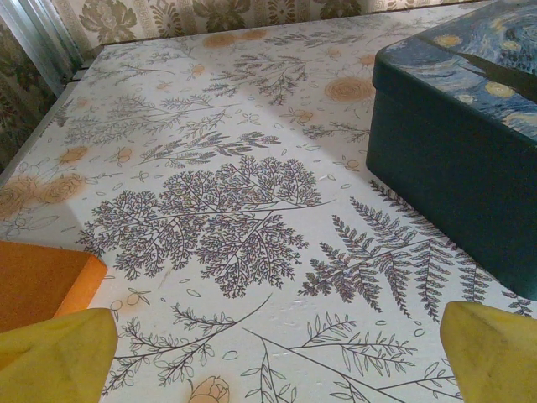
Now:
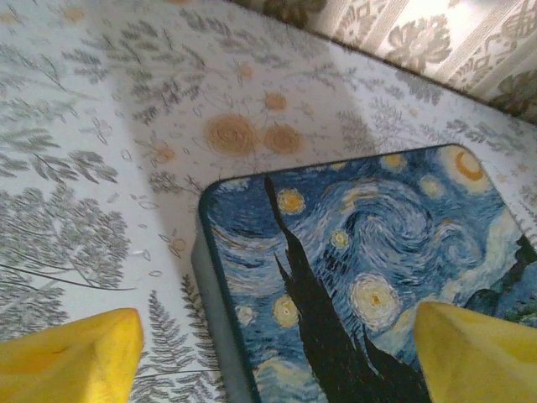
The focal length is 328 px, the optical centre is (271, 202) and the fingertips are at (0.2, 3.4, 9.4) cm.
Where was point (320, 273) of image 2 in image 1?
[509, 64]
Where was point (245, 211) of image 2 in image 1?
[416, 54]
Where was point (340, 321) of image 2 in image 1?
out of view
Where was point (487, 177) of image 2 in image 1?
out of view
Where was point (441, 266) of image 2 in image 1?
out of view
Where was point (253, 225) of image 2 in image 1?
[429, 58]
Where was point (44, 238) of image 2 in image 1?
[249, 188]
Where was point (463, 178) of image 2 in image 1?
out of view
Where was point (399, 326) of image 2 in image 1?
out of view
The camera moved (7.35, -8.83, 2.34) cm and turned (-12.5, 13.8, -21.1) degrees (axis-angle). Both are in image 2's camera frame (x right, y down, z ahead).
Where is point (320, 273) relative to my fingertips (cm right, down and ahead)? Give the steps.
Match in image 1: (509, 64)
Lens distortion: small
With the camera's turn undone = (509, 64) rotated by (12.5, -13.8, 21.1) degrees = (462, 81)
Disparity in y = 81 - 273 = -192 px
Pixels from centre = 81 - 202 = -121 px
Depth = (focal length * move down - pixels from centre * move ahead) / disparity = (328 * (-8.83) - (-121) * 2.34) / (-192) = (-2896.24 - (-283.14)) / (-192) = -2613.1 / (-192) = 13.6 cm
Right of the camera = (x - centre x) * depth / focal length = (320 - 271) * 13.6 / 328 = 2.0 cm
Down from the camera = (y - centre y) * depth / focal length = (273 - 202) * 13.6 / 328 = 2.9 cm
From the fingertips = (right, down, depth) - fingertips = (2.0, 2.9, 13.6) - (0.2, 3.4, 9.4) = (1.8, -0.5, 4.2) cm
If I closed now, would that point be between the fingertips? no
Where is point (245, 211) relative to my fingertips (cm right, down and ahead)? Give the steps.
Match in image 1: (416, 54)
Lens distortion: small
With the camera's turn undone = (416, 54) rotated by (12.5, -13.8, 21.1) degrees = (396, 31)
Disparity in y = 31 - 211 = -180 px
Pixels from centre = 31 - 202 = -171 px
Depth = (focal length * move down - pixels from centre * move ahead) / disparity = (328 * (-8.83) - (-171) * 2.34) / (-180) = (-2896.24 - (-400.14)) / (-180) = -2496.1 / (-180) = 13.9 cm
Right of the camera = (x - centre x) * depth / focal length = (245 - 271) * 13.9 / 328 = -1.1 cm
Down from the camera = (y - centre y) * depth / focal length = (211 - 202) * 13.9 / 328 = 0.4 cm
From the fingertips = (right, down, depth) - fingertips = (-1.1, 0.4, 13.9) - (0.2, 3.4, 9.4) = (-1.3, -3.0, 4.5) cm
If I closed now, would that point be between the fingertips? no
